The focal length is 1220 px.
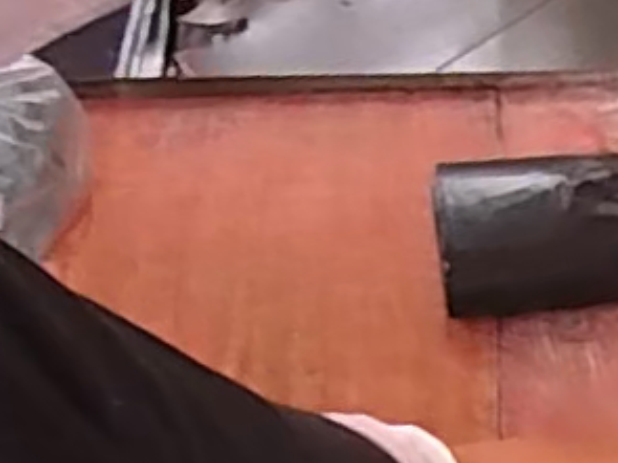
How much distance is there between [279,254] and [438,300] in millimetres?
131

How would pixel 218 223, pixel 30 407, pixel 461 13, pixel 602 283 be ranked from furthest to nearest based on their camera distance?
1. pixel 461 13
2. pixel 218 223
3. pixel 602 283
4. pixel 30 407

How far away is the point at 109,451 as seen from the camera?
10.48 inches

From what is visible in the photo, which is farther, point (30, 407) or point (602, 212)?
point (602, 212)

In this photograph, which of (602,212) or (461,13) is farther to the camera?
(461,13)

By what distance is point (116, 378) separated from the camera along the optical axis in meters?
0.279

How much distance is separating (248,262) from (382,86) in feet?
0.565

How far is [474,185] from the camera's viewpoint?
853 millimetres

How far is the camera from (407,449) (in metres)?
0.370

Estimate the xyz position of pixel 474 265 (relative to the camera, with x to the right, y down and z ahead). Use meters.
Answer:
(0.112, 0.023, 0.824)

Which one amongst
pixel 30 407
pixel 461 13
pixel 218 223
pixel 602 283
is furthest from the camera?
pixel 461 13

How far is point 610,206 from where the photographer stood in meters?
0.814

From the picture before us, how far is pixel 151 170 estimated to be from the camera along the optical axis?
97.1 centimetres

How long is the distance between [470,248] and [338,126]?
0.171 m

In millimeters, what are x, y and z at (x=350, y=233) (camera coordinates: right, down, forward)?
(29, 1, 859)

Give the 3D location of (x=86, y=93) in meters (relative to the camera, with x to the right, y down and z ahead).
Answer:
(-0.175, -0.110, 0.987)

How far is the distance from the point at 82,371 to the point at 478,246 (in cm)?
58.0

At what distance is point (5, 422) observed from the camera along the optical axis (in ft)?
0.804

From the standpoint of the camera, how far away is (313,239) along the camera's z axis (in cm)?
87.7

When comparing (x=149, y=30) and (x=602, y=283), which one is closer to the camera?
(x=602, y=283)

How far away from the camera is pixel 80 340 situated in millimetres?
273

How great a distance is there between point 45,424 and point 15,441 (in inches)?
0.40

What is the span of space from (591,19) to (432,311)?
963 mm
